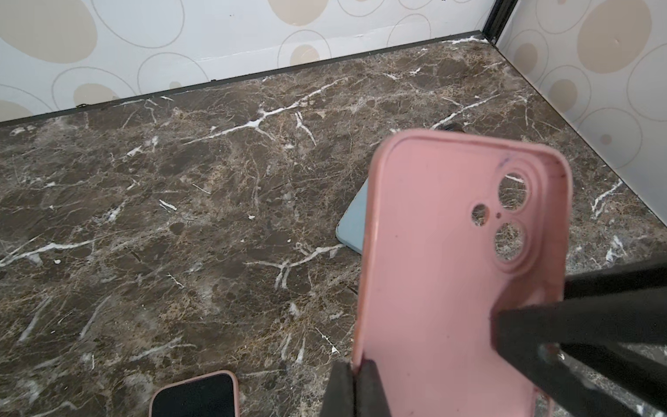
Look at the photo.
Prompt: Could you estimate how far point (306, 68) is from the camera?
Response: about 523 millimetres

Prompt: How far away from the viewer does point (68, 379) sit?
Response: about 288 millimetres

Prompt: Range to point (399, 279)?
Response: about 96 millimetres

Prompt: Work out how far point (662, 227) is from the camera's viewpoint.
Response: about 388 millimetres

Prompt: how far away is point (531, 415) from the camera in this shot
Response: about 107 millimetres

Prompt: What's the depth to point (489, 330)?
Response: about 104 millimetres

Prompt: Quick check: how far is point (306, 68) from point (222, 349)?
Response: about 429 millimetres

